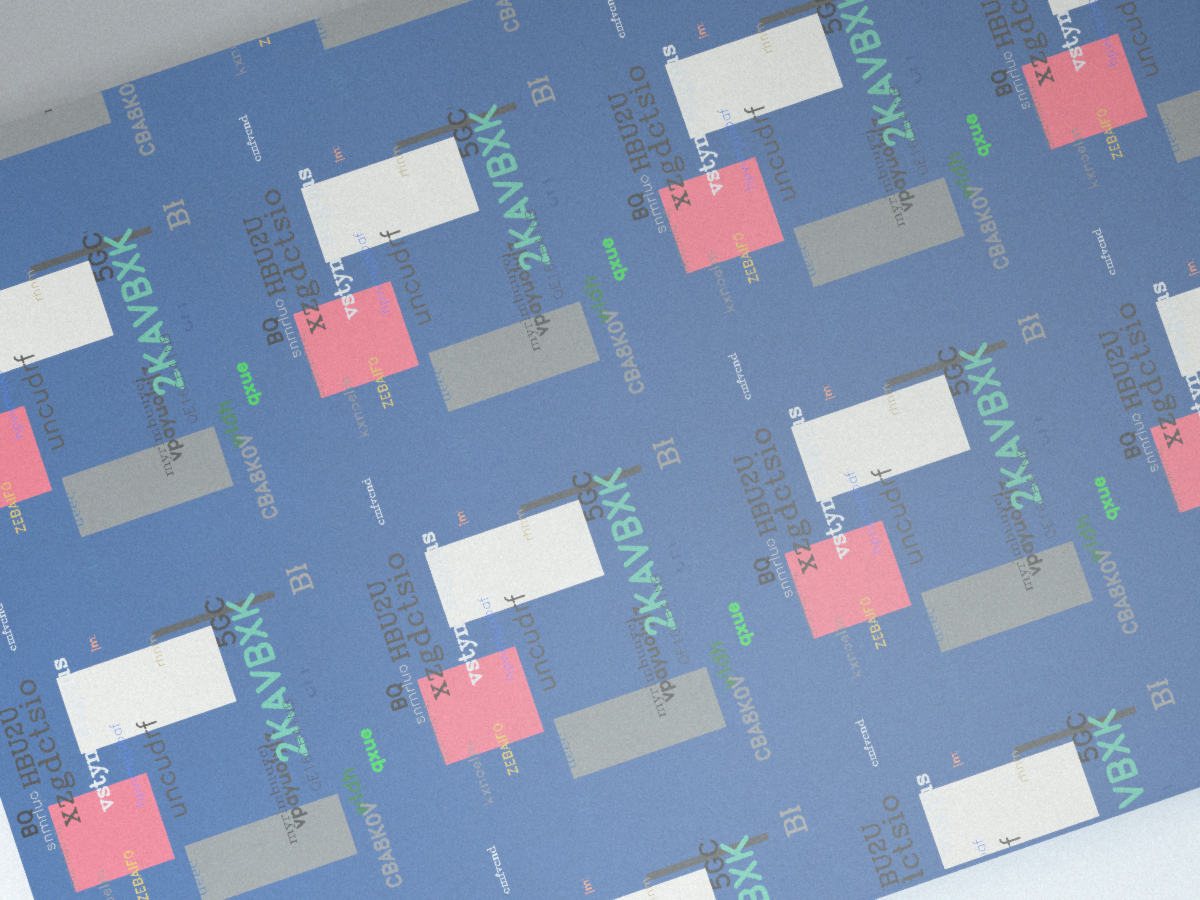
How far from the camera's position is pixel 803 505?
2.206 feet

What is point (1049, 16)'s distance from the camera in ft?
2.227

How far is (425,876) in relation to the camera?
26.28 inches

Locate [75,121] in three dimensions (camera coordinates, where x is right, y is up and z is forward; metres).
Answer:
(-0.087, 0.054, 0.677)

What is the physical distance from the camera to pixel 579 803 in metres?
0.669

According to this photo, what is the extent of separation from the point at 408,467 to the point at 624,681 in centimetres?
5.0

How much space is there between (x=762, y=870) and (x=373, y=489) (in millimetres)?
89

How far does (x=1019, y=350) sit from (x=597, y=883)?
111mm

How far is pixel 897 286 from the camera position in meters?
0.675

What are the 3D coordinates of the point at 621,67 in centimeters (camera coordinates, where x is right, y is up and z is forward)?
(0.4, 6.3, 67.8)

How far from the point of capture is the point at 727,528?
672mm

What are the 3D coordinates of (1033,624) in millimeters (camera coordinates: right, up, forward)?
(71, -29, 671)

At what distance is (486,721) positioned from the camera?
0.670 meters

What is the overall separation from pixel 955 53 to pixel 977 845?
130 millimetres

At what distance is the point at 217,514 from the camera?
67.2 centimetres

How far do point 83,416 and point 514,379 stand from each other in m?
0.071

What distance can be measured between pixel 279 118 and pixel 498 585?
0.085m

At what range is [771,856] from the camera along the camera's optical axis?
668 millimetres
